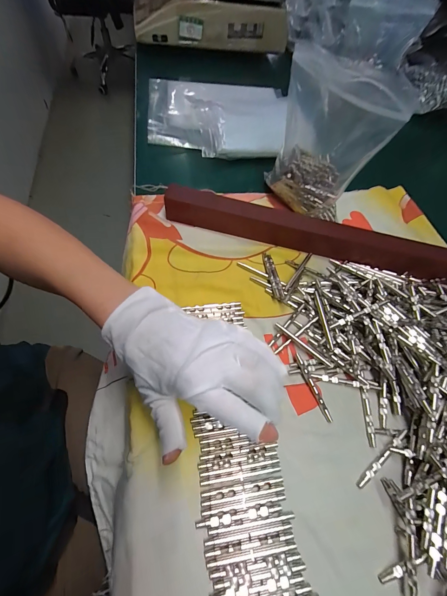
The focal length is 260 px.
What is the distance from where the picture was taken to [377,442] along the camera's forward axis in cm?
24.2

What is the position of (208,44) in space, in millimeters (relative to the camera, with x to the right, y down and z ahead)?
(-33, -546, 563)

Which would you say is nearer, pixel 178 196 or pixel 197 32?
pixel 178 196

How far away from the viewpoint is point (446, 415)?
23.8cm

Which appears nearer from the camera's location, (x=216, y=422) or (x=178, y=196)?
(x=216, y=422)

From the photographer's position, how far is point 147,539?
0.20m

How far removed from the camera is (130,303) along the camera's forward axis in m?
0.22

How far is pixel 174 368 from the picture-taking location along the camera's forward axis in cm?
18.9

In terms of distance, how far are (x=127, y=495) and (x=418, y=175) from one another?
2.699 feet

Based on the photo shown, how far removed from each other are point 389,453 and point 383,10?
0.61m

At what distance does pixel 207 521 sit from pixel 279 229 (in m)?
0.30

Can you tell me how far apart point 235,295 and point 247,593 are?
0.797ft

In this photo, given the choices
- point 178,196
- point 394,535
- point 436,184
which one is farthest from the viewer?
point 436,184

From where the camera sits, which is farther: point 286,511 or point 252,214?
point 252,214

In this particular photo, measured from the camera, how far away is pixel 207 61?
1.950ft

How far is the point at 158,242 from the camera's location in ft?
1.07

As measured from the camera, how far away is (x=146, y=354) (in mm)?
199

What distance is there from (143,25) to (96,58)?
1.94 meters

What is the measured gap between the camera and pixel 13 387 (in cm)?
22.4

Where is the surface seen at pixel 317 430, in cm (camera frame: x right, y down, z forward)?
(8.8, 12.4, 24.5)

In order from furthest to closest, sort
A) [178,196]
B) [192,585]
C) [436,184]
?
[436,184] → [178,196] → [192,585]

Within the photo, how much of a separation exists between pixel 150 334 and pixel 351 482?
0.704 ft

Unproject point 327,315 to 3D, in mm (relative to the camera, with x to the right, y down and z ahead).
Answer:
(114, 19, 286)
